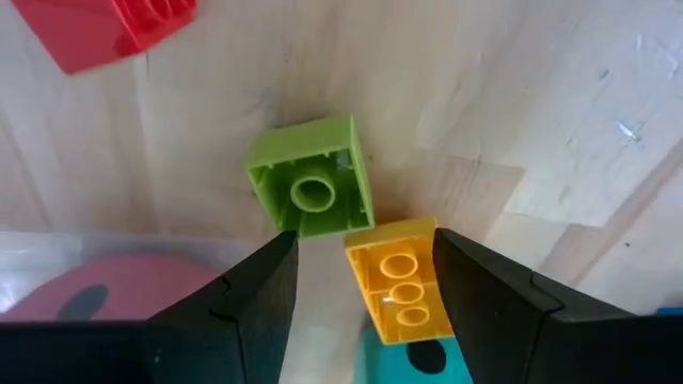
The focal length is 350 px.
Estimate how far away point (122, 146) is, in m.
0.12
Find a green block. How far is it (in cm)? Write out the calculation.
Pixel: (304, 160)
Opposite edges: (296, 125), (319, 234)
Size in the image = √((319 - 296)² + (234 - 125)²) = 111 px
Real size ≈ 3.6 cm
Depth = focal length × real size / size in the image = 350 × 3.6 / 111 = 11.4 cm
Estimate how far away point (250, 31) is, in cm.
9.9
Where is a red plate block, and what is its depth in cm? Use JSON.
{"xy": [93, 32], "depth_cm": 7.0}
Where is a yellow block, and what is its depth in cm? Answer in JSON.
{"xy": [387, 250], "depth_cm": 12.2}
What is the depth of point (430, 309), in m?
0.14
